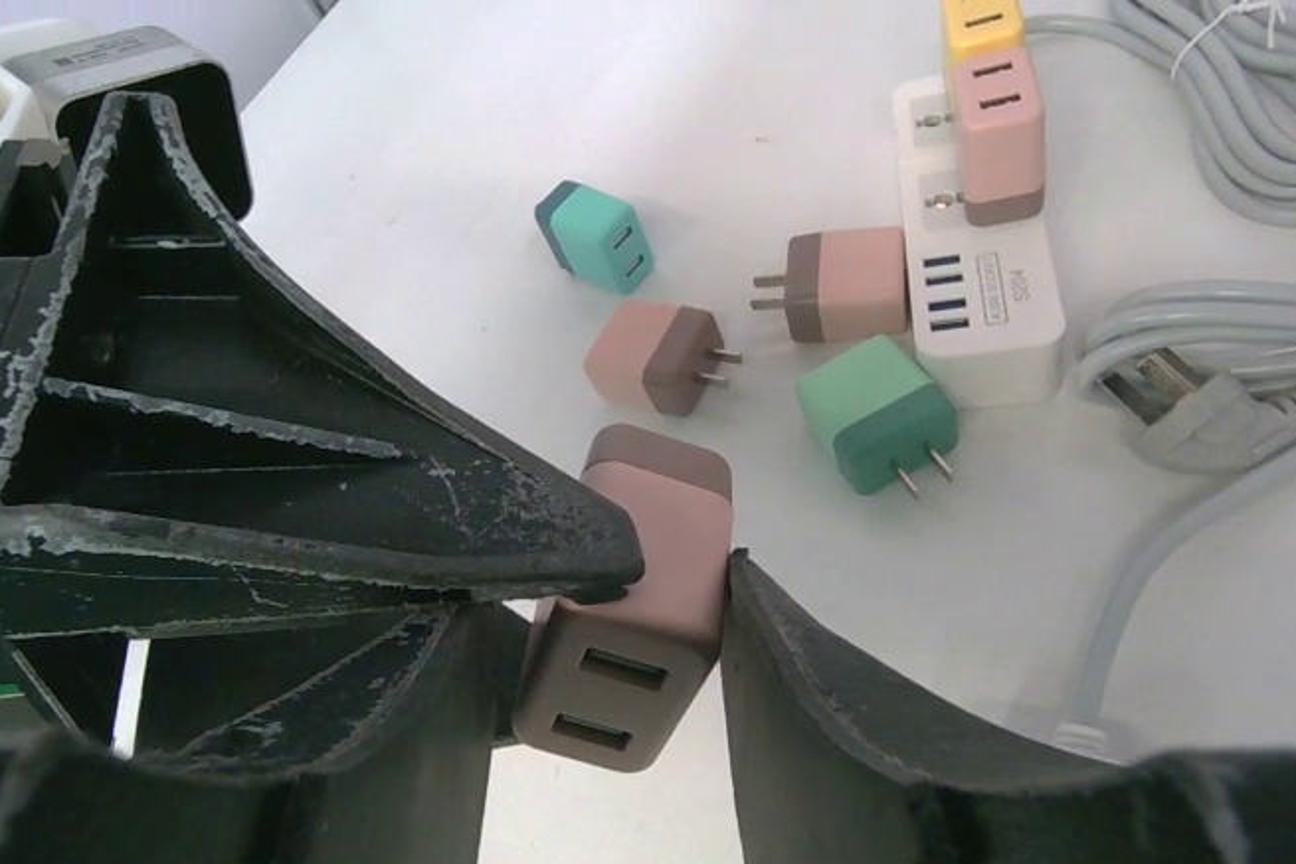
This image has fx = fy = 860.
Prompt: How wide is the teal plug located at x=877, y=410 from the gripper's point of view, in metres?
Response: approx. 0.042 m

Prompt: Could you estimate how far the teal plug located at x=877, y=410 is from the camera, in metres?
Response: approx. 0.291 m

